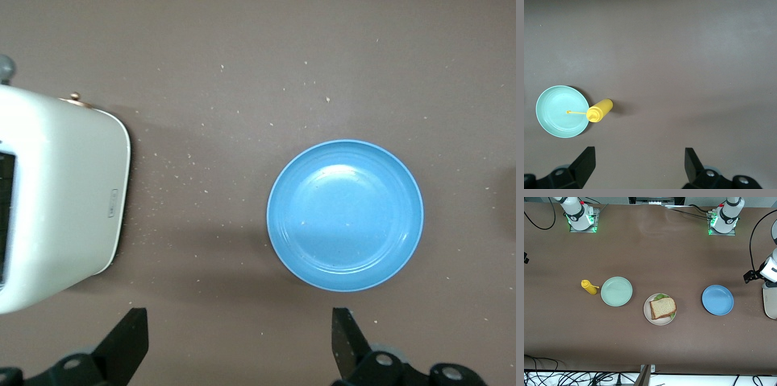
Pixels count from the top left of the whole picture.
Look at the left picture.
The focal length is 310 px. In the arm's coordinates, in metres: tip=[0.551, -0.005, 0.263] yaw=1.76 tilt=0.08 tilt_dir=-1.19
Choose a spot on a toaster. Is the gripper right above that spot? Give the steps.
Toaster: at (56, 209)
Spot straight below the gripper: (268, 224)
Gap right in the picture ≈ -0.201 m
Gap up in the picture ≈ 0.037 m
Picture right, in the arm's axes = (cos(yaw), sin(yaw)) = (cos(1.76), sin(1.76)) = (-0.188, 0.982)
Picture up, in the arm's axes = (-sin(yaw), cos(yaw)) = (-0.982, -0.188)
Move = gap right * picture right + gap up * picture up = -0.201 * (-0.188, 0.982) + 0.037 * (-0.982, -0.188) = (0.001, -0.204) m
New position = tip + move = (0.551, -0.005) + (0.001, -0.204) = (0.552, -0.209) m
Distance to move = sqrt(0.001^2 + (-0.204)^2) = 0.204 m
Lined up (within 0.02 m)? 0.204 >= 0.02, so no
